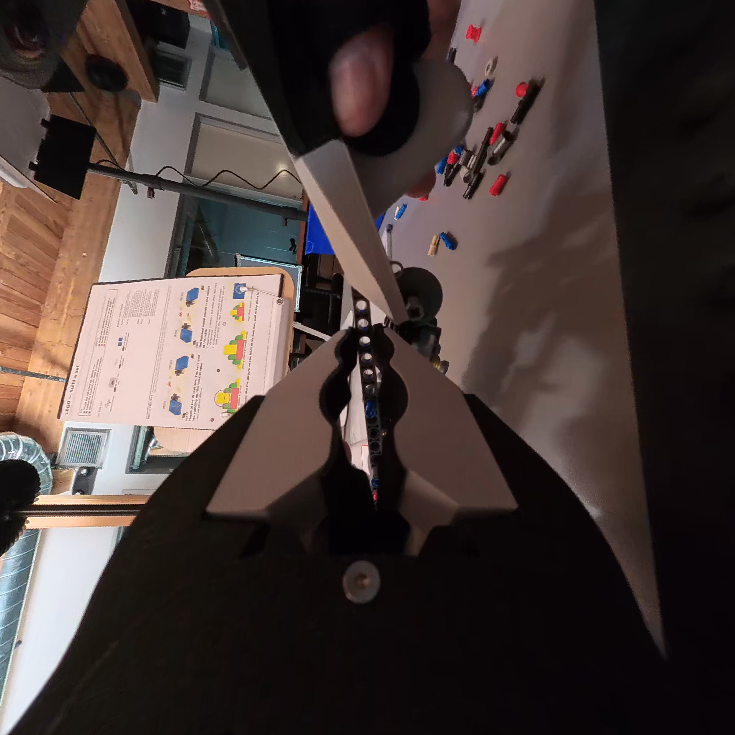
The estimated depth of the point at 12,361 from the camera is 120.5in.
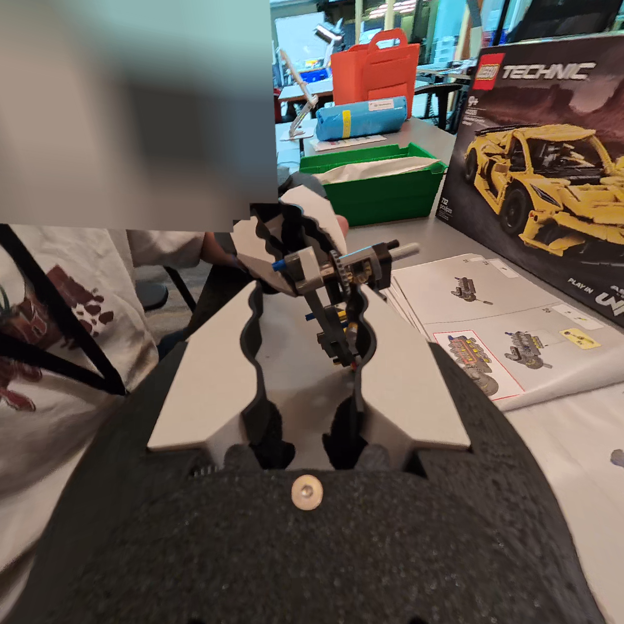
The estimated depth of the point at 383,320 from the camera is 4.0in.
